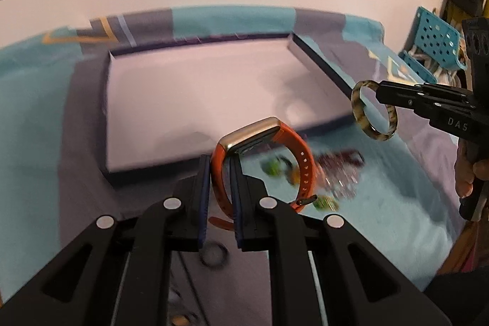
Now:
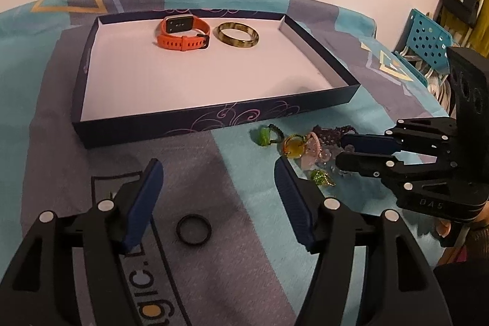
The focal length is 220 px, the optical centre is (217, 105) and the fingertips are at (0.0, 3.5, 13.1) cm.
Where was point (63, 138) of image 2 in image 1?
[92, 180]
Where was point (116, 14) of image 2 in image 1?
[127, 47]
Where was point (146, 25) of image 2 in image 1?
[157, 55]
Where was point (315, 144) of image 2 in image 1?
[321, 170]
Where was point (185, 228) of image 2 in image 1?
[206, 253]
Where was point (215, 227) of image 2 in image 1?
[231, 251]
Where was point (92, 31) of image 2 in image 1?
[106, 66]
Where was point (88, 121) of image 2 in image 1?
[116, 170]
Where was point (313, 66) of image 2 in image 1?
[321, 87]
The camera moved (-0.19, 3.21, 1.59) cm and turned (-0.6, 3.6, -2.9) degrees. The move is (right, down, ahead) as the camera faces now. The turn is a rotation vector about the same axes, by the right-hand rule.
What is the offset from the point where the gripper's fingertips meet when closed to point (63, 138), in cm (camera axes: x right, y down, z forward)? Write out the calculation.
Same point in image 1: (92, 180)
Lens distortion: too large to triangulate
Estimated depth ~ 15.0 cm
Right of the camera ~ -13.0 cm
Down from the camera ~ 2.7 cm
Offset = (right, down, depth) - fingertips = (-13.0, 2.7, 15.0) - (0.0, 3.5, 13.1) = (-13.0, -0.8, 1.9) cm
Between the fingers? no
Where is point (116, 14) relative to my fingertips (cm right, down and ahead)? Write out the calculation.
Same point in image 1: (127, 47)
Lens distortion: too large to triangulate
Estimated depth ~ 25.3 cm
Right of the camera ~ -13.6 cm
Down from the camera ~ -12.1 cm
Offset = (right, down, depth) - fingertips = (-13.6, -12.1, 25.3) - (0.0, 3.5, 13.1) = (-13.6, -15.6, 12.2) cm
Between the fingers? no
